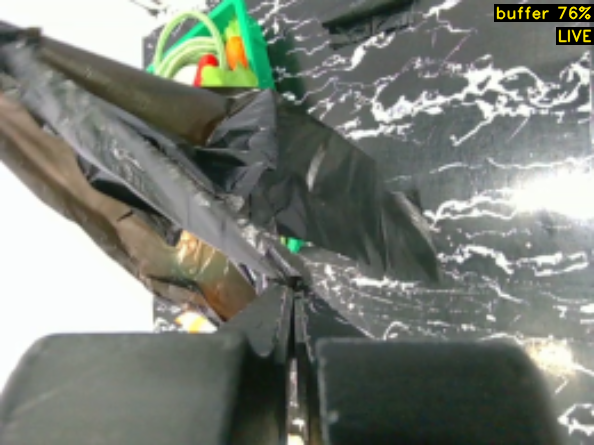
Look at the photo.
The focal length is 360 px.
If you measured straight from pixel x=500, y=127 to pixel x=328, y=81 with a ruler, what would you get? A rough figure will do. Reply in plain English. ~0.23 meters
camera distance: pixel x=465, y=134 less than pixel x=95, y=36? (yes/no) Yes.
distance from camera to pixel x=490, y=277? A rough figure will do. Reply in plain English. Approximately 0.39 meters.
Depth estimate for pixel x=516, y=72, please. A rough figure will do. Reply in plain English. That's 0.37 meters.
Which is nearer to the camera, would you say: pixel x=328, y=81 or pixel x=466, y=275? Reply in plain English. I'd say pixel x=466, y=275.
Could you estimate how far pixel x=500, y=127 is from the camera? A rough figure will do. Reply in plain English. It's roughly 0.38 meters from the lens.
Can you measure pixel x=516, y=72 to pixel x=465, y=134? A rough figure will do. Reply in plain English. The distance is about 0.08 meters.
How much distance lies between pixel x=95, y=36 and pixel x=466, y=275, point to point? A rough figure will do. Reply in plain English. Somewhere around 0.74 meters.
